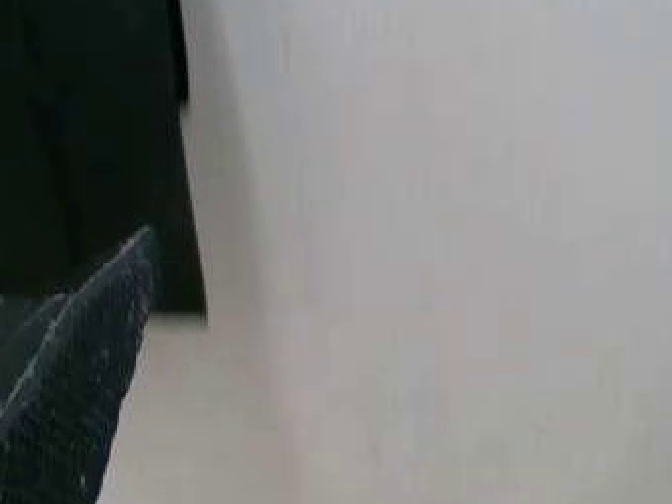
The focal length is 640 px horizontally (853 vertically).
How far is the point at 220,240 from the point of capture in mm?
545

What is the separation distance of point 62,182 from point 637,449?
53.2 centimetres

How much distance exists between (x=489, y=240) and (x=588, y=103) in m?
0.114

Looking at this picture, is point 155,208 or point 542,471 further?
point 542,471

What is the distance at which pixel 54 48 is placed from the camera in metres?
0.444

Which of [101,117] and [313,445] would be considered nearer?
[101,117]

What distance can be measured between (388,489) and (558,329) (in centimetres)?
19.7

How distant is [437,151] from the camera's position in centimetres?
51.8

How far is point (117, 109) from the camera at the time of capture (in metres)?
0.448

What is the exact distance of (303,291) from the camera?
558 mm

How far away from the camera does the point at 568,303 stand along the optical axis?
556 millimetres

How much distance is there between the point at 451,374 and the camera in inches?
22.81

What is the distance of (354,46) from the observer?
1.620 feet

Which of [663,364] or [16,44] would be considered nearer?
[16,44]

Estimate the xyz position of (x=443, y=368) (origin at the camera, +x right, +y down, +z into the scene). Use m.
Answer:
(0.097, 0.079, 0.578)

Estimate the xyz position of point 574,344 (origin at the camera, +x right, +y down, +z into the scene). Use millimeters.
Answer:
(214, 63, 569)

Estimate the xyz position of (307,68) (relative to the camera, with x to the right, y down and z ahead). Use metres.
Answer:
(-0.022, -0.107, 0.500)

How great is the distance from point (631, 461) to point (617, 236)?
0.592 feet

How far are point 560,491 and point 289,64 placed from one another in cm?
39.8

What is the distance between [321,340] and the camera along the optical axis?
0.572 m

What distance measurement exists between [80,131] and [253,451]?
0.274m
